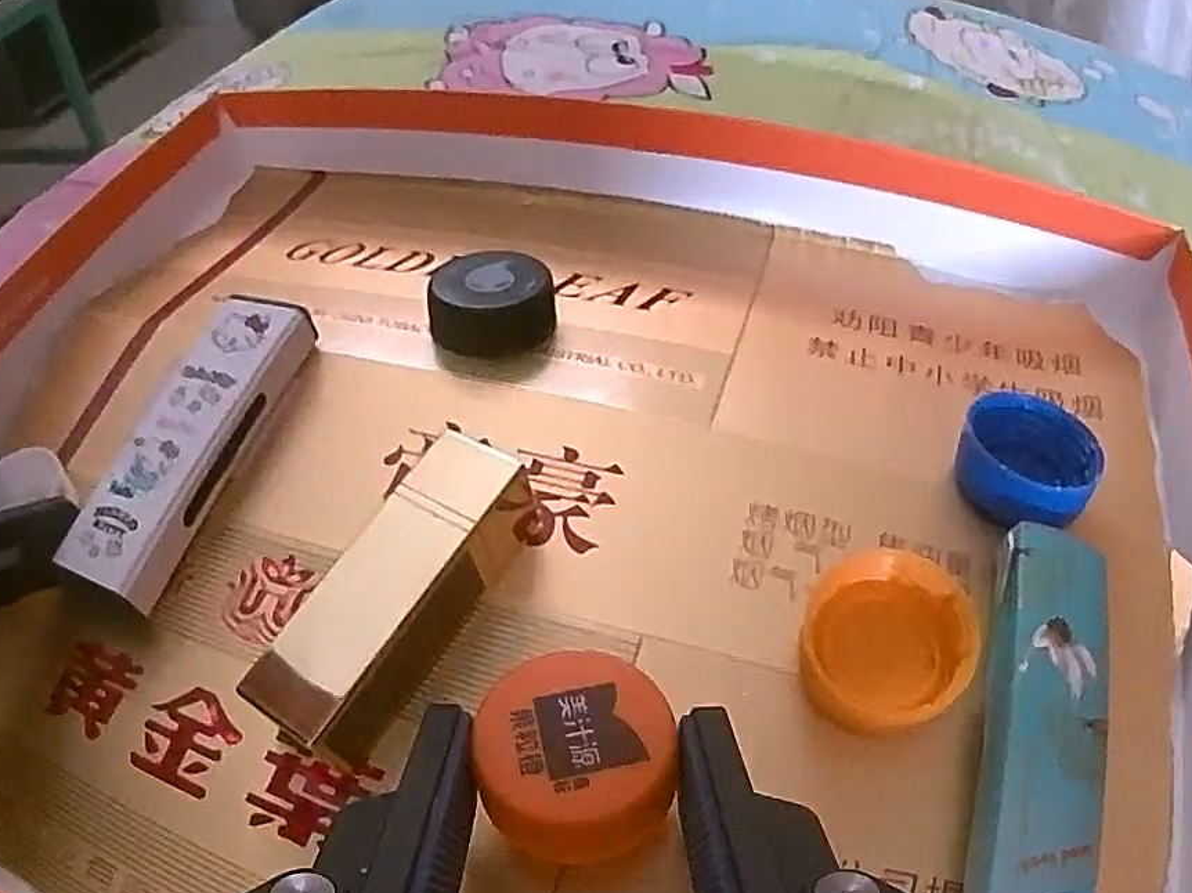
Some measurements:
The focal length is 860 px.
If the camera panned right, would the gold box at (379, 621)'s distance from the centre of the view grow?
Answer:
yes
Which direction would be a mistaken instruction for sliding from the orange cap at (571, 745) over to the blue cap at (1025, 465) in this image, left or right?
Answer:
left
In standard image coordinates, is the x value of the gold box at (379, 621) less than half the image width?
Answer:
yes
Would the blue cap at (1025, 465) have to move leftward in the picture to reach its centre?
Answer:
yes
